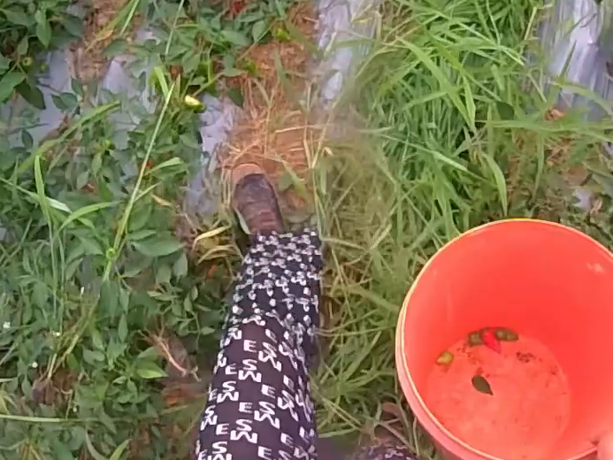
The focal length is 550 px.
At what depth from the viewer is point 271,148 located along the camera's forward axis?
1.11 metres

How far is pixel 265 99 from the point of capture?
1120 mm

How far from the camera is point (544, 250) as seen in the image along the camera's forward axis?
0.67 m

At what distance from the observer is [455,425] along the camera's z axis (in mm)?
857

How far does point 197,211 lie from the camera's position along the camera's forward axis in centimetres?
101.7

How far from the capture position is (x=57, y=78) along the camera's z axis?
3.868 ft

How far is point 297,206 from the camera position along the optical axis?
111.5 cm

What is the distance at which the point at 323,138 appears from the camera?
1.10m

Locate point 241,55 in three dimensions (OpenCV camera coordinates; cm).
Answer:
(-14.5, -37.2, 111.8)

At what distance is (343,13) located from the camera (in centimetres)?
113.5

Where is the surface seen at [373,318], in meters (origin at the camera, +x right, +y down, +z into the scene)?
(0.133, 0.176, 1.066)

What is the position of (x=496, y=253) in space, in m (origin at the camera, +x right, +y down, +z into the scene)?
(0.263, 0.032, 0.720)
